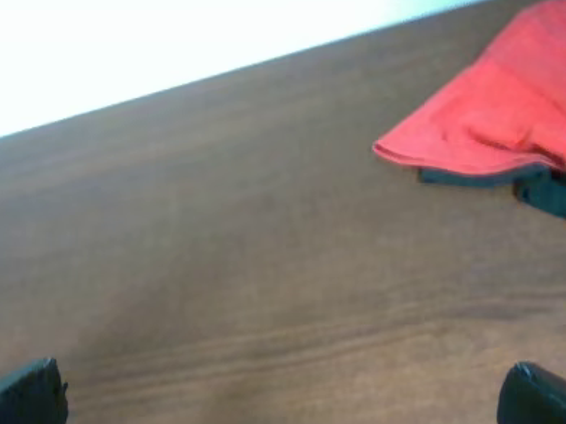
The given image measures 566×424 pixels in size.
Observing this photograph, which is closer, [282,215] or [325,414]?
[325,414]

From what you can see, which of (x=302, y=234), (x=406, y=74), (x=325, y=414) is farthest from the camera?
(x=406, y=74)

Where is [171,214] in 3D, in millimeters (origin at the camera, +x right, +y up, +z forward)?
(-102, -2, 430)

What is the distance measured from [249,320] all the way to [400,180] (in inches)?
6.71

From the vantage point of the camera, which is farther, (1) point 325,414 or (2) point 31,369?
(1) point 325,414

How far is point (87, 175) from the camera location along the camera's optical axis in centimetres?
51.1

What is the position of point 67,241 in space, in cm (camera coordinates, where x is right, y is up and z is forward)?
(-20.3, -2.8, 43.8)

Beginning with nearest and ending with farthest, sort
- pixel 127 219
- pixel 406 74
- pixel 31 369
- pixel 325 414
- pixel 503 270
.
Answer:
pixel 31 369 → pixel 325 414 → pixel 503 270 → pixel 127 219 → pixel 406 74

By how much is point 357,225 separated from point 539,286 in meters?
0.131

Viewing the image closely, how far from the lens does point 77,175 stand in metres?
0.516

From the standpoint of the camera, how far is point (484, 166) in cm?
36.5

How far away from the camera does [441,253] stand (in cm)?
33.0

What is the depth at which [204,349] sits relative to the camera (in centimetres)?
32.0

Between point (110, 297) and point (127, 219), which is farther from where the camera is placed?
point (127, 219)

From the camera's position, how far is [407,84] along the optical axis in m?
0.487

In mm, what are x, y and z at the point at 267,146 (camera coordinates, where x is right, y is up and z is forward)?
(-15, 65, 467)

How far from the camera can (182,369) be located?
313 mm

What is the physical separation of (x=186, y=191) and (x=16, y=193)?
0.219 m

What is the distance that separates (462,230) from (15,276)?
0.386m

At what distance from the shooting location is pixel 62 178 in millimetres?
522

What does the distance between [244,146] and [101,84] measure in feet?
0.819

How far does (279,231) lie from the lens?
0.382m

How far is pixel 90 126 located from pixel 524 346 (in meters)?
0.535
